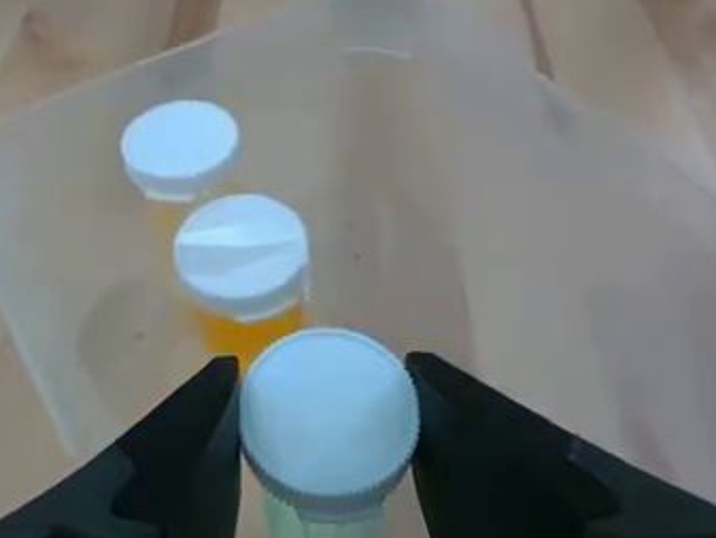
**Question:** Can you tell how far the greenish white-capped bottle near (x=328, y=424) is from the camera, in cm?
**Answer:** In camera coordinates, the greenish white-capped bottle near (x=328, y=424) has a depth of 9.4 centimeters.

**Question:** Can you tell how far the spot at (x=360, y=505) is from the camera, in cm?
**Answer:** In camera coordinates, the spot at (x=360, y=505) has a depth of 9.1 centimeters.

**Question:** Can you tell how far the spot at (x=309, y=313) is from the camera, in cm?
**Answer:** In camera coordinates, the spot at (x=309, y=313) has a depth of 19.8 centimeters.

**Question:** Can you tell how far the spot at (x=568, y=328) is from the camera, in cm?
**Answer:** In camera coordinates, the spot at (x=568, y=328) has a depth of 20.0 centimeters.

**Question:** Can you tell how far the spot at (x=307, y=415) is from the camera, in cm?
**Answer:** In camera coordinates, the spot at (x=307, y=415) has a depth of 9.4 centimeters.

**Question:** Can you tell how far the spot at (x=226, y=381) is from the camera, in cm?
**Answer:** In camera coordinates, the spot at (x=226, y=381) has a depth of 9.3 centimeters.

